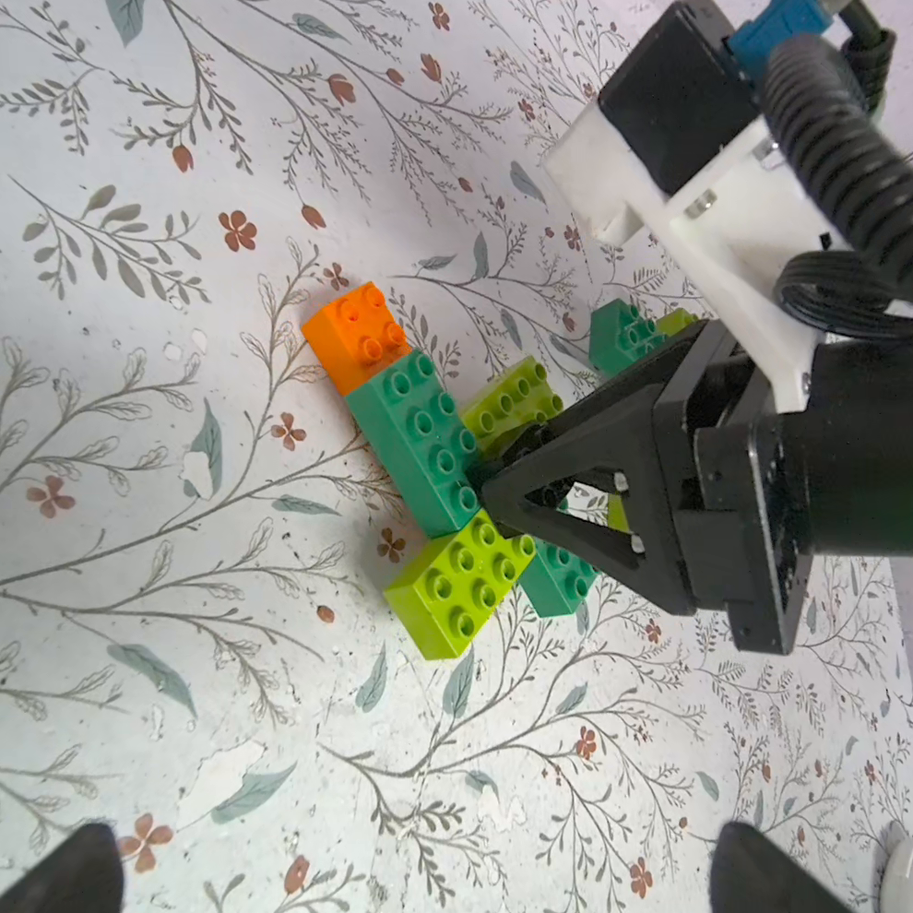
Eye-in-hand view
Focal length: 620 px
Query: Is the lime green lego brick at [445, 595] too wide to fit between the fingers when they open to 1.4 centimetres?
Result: Yes.
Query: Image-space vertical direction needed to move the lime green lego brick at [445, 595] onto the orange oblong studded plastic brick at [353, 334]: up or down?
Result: Up.
